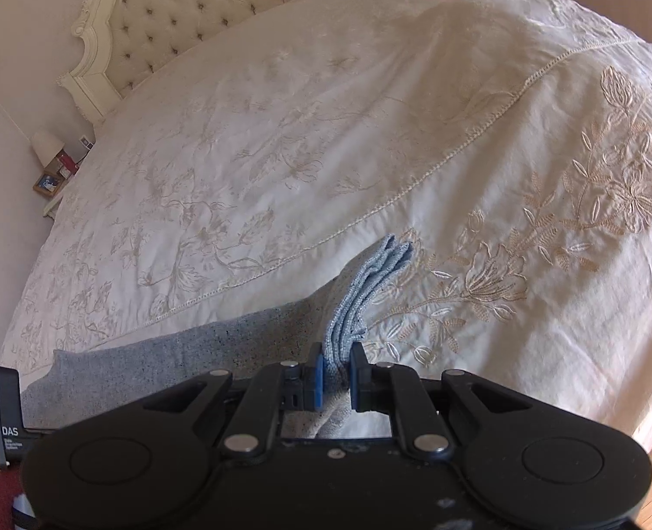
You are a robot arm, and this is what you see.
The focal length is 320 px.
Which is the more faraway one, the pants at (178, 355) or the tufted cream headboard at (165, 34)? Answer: tufted cream headboard
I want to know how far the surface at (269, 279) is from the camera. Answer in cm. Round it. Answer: 35
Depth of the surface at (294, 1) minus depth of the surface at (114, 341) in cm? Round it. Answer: 79
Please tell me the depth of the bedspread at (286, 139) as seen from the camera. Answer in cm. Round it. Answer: 51
